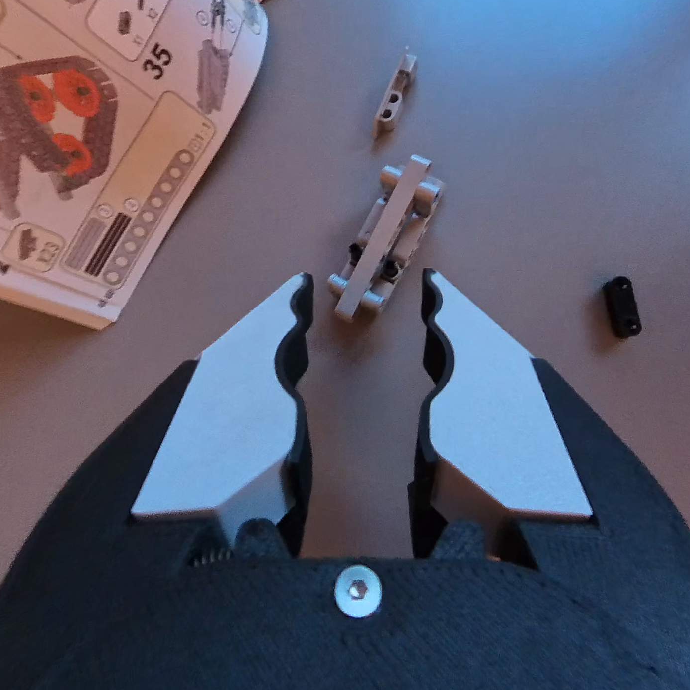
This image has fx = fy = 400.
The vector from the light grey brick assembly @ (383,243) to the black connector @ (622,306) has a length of 0.094m.
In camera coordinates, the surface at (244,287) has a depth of 0.187m.
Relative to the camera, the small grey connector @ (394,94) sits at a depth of 0.171m.
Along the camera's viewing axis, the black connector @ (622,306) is 0.144m out.
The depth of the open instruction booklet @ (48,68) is 0.144m.
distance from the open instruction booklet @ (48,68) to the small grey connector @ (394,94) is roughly 0.133m
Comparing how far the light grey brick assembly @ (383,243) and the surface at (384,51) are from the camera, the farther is the surface at (384,51).
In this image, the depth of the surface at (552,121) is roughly 0.161m.
